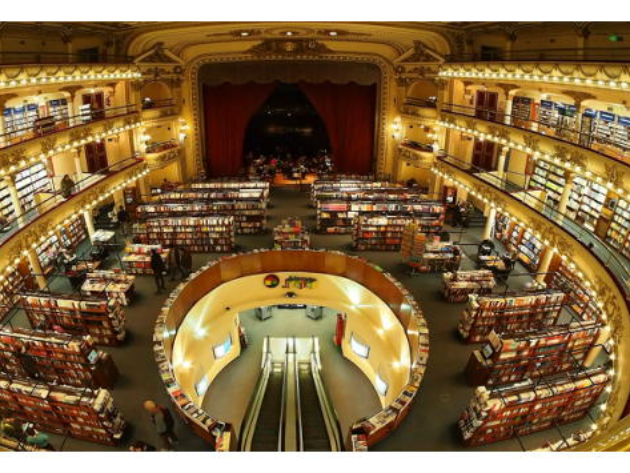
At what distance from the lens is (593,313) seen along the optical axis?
10346 millimetres

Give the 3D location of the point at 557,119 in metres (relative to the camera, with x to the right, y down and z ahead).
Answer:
(7.43, -3.61, 13.35)

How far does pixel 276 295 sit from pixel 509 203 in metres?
7.59

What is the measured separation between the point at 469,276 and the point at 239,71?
12190mm

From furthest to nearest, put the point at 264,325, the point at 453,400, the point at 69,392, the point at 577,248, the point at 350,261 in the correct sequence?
1. the point at 264,325
2. the point at 350,261
3. the point at 577,248
4. the point at 453,400
5. the point at 69,392

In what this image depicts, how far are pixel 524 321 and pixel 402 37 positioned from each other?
11.1m

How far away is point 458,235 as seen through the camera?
14.8 meters

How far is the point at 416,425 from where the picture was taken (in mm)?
7758

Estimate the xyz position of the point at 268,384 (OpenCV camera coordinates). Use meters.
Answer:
(-1.59, 4.96, 13.89)

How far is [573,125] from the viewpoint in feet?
41.0

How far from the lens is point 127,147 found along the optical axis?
15877 mm

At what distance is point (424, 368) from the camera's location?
8608 mm

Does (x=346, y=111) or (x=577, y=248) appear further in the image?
(x=346, y=111)

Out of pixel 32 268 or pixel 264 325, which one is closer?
pixel 32 268

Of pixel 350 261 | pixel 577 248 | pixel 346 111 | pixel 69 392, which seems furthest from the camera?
pixel 346 111

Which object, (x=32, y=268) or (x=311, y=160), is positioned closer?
(x=32, y=268)

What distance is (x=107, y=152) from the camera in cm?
1573

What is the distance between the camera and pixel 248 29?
14362 mm

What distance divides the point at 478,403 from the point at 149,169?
13989 mm

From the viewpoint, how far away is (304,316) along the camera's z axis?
1680 centimetres

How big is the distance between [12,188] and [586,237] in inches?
573

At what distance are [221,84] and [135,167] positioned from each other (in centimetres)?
587

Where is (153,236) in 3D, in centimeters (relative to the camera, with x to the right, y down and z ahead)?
(-514, 0, 1292)
